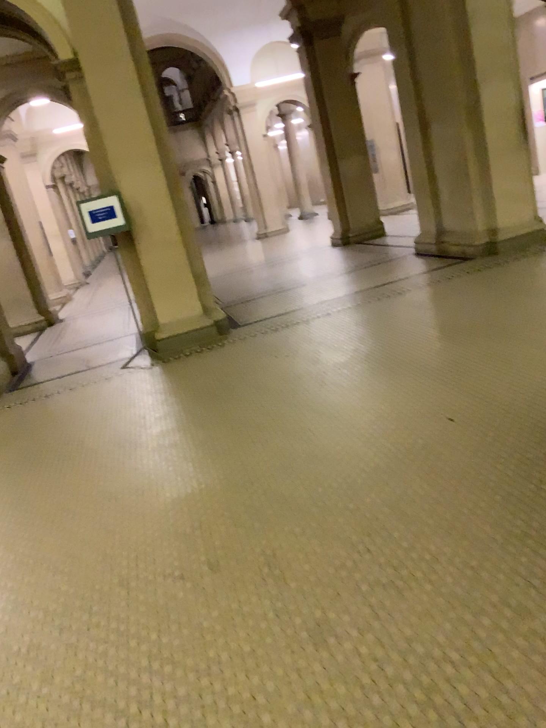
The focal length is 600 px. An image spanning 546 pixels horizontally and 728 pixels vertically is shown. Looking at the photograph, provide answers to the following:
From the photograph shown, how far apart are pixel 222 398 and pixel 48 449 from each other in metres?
1.35

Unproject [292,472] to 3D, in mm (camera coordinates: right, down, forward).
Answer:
(114, 622, 3234)

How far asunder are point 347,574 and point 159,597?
767 millimetres

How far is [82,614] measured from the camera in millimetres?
2443

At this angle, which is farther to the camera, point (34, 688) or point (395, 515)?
point (395, 515)

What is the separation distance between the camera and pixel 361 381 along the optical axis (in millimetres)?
4340

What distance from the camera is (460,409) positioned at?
349 cm

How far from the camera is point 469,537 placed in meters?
2.33

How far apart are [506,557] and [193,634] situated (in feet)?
3.81

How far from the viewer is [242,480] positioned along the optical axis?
129 inches

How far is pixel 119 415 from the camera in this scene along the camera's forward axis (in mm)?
4902

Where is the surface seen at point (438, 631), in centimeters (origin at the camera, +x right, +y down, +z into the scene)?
(53, 87, 192)

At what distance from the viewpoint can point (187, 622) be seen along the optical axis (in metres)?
2.25

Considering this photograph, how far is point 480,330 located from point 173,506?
2.86 meters

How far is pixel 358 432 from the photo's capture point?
11.6 feet

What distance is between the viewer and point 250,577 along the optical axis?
2.42 m

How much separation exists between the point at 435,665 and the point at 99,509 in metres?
2.13

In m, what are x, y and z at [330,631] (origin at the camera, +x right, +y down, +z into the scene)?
(0.20, 0.93, 2.03)

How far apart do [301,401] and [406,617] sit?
2.31 m
